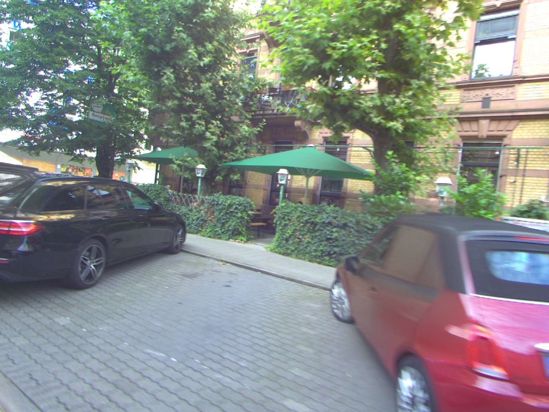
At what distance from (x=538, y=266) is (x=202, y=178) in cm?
1020

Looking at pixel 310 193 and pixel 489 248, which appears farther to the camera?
pixel 310 193

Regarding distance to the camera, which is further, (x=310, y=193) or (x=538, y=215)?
(x=310, y=193)

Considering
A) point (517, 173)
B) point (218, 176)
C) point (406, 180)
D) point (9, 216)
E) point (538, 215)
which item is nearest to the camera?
point (9, 216)

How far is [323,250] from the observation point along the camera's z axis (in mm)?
7786

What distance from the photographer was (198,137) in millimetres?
11603

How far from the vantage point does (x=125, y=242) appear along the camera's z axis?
7.62m

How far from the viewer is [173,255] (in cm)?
749

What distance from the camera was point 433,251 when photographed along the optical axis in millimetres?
2448

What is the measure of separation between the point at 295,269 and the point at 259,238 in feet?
13.9

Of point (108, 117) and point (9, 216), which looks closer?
point (9, 216)

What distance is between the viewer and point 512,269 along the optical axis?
2.18 m

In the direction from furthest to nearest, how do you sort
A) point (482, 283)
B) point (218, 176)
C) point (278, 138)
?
point (278, 138)
point (218, 176)
point (482, 283)

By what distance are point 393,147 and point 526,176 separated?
4.05 metres

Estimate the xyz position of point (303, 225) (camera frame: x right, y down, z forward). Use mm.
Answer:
(730, 462, 8410)

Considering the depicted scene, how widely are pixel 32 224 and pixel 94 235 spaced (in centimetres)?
72

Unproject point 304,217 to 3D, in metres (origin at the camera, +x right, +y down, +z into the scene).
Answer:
(0.75, 0.28, 8.42)

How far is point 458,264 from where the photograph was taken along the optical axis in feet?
7.17

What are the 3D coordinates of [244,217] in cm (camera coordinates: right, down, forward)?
(-85, 33, 985)

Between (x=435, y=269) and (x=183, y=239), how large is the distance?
21.4 feet

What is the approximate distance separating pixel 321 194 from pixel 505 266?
35.2 feet

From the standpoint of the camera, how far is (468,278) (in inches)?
82.3

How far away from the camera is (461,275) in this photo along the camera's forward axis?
2.13 meters
